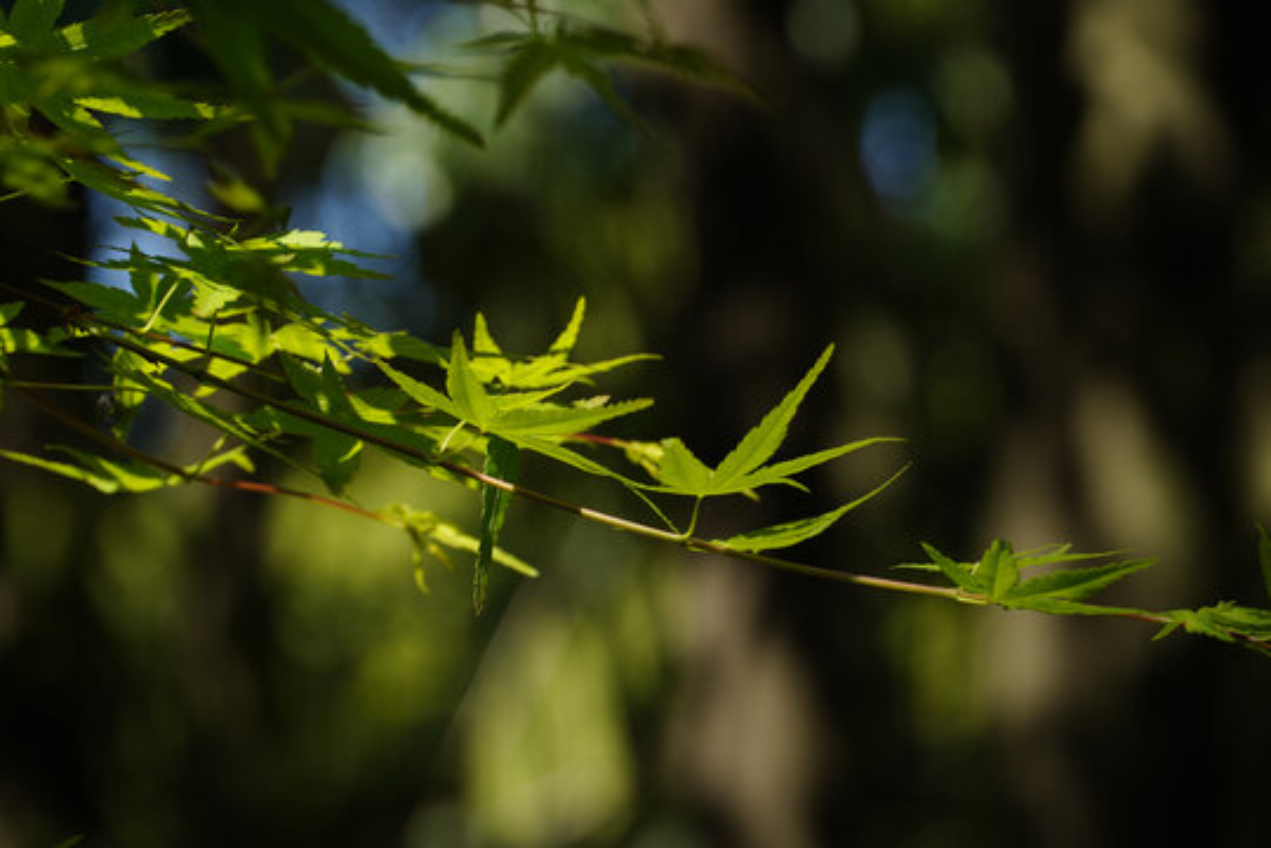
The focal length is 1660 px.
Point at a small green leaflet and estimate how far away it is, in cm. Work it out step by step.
Position in the image: (1039, 587)
Edges: (897, 566), (1147, 566)
Apparent span = 1147 - 897 = 250 px
Actual span: about 5.4 cm
Depth = focal length * actual span / apparent span = 1660 * 5.4 / 250 = 35.9 cm
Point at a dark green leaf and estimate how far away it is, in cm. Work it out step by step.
Position in the image: (799, 526)
Edges: (735, 550), (904, 469)
Apparent span = sqrt((904 - 735)^2 + (550 - 469)^2) = 187 px
Actual span: about 4.1 cm
Depth = focal length * actual span / apparent span = 1660 * 4.1 / 187 = 36.4 cm
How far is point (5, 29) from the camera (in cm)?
37.5
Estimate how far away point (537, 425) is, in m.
0.372
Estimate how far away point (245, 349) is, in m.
0.405
